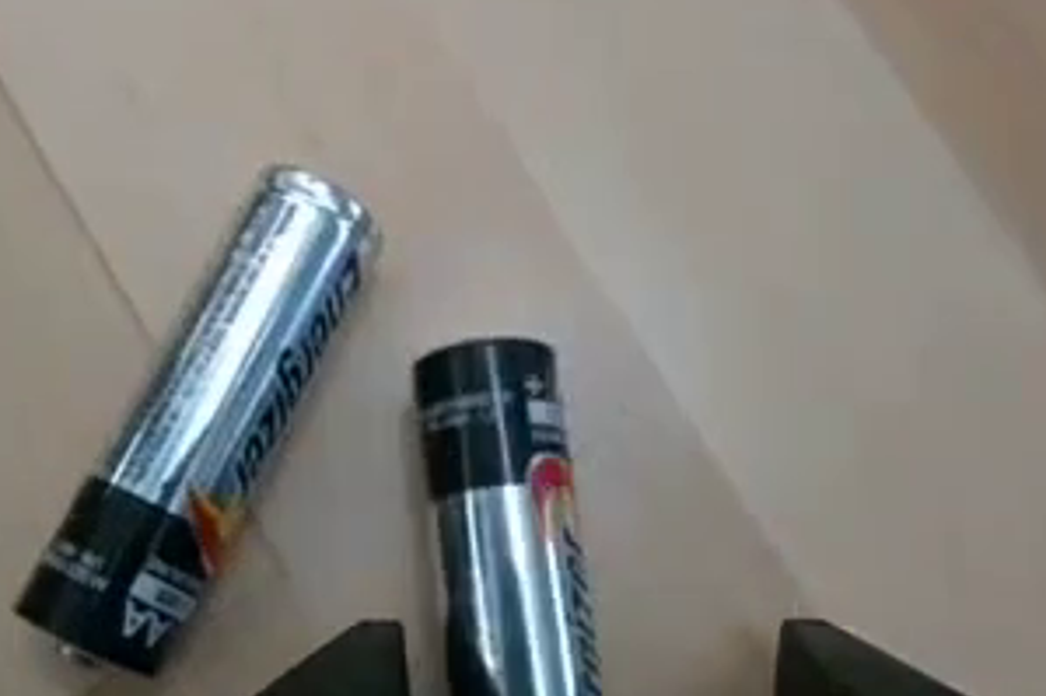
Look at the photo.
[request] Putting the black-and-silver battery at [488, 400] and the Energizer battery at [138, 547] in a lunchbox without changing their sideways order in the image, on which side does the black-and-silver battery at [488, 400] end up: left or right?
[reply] right
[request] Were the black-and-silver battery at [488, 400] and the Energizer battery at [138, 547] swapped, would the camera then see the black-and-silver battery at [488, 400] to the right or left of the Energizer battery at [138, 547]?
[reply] left
